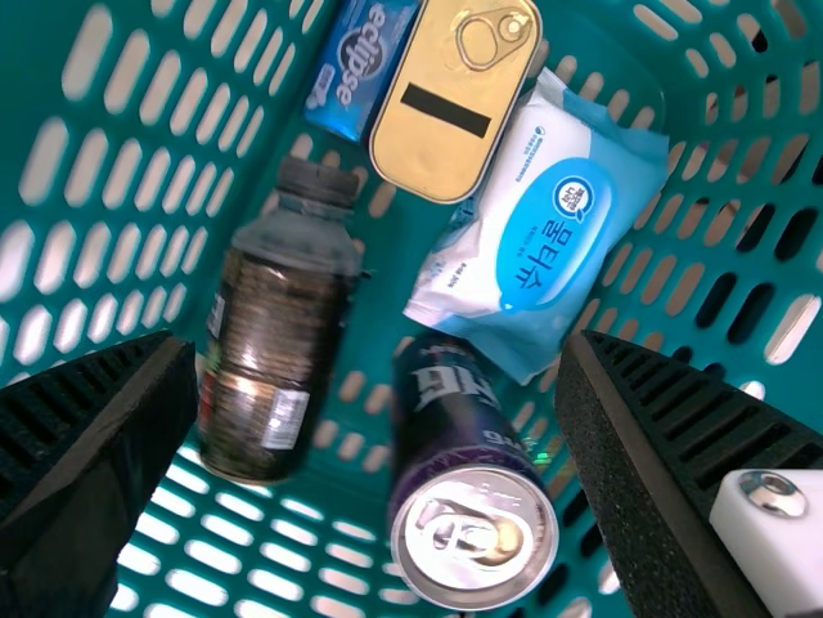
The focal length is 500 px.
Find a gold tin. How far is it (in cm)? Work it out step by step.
Location: (470, 50)
Edge pixels: (399, 66), (508, 112)
Size in pixels = √((508 − 399)² + (112 − 66)²) = 118 px
Actual size ≈ 5.5 cm
Distance = focal length × actual size ÷ size in pixels = 500 × 5.5 ÷ 118 = 23.3 cm
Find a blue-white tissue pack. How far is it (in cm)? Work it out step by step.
Location: (507, 277)
Edge pixels: (472, 343), (607, 114)
Size in pixels = √((607 − 472)² + (343 − 114)²) = 266 px
Actual size ≈ 13.8 cm
Distance = focal length × actual size ÷ size in pixels = 500 × 13.8 ÷ 266 = 25.9 cm
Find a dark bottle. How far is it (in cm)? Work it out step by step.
Location: (292, 263)
Edge pixels: (232, 479), (320, 166)
Size in pixels = √((320 − 232)² + (479 − 166)²) = 325 px
Actual size ≈ 16.1 cm
Distance = focal length × actual size ÷ size in pixels = 500 × 16.1 ÷ 325 = 24.8 cm
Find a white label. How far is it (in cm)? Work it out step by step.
Location: (289, 404)
Edge pixels: (270, 416), (301, 424)
Size in pixels = √((301 − 270)² + (424 − 416)²) = 32 px
Actual size ≈ 1.6 cm
Distance = focal length × actual size ÷ size in pixels = 500 × 1.6 ÷ 32 = 25.0 cm
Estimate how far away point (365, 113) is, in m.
0.256
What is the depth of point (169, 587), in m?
0.219
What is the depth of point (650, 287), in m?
0.235
